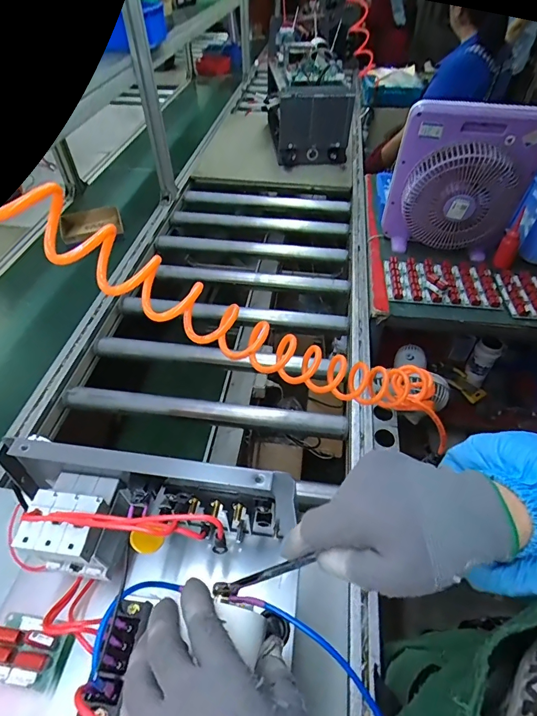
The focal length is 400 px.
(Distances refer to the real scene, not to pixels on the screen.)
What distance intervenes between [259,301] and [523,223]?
776 millimetres

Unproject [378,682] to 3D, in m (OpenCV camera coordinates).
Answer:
(0.101, 0.298, 0.365)

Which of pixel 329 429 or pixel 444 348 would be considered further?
pixel 444 348

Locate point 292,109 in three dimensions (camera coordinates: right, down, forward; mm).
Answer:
(82, -831, 1329)

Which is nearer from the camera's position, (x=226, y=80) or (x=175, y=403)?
(x=175, y=403)

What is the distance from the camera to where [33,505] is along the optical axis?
306 millimetres

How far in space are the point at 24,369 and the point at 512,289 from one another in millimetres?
1144

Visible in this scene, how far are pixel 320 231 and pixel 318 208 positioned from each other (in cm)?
10.5

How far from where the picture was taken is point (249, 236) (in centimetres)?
137.8

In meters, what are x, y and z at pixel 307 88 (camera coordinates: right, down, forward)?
(0.127, -0.877, 1.290)

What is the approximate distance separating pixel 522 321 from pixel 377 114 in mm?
1382

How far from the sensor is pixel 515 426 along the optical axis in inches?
46.59

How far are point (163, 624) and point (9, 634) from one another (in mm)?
148

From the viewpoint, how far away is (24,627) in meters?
0.318

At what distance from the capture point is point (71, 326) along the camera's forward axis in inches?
35.89

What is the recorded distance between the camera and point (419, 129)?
91.3cm

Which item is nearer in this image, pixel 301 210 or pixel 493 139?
pixel 493 139

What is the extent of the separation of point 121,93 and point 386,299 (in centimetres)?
106.9

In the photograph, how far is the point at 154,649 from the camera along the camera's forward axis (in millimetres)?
250

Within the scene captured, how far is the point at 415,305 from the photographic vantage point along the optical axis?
0.949 m

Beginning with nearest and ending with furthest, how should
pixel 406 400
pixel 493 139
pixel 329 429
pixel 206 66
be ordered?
pixel 406 400 < pixel 329 429 < pixel 493 139 < pixel 206 66

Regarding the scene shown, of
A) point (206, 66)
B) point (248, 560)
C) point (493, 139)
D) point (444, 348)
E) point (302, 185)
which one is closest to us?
point (248, 560)

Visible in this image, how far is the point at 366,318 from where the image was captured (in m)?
0.959
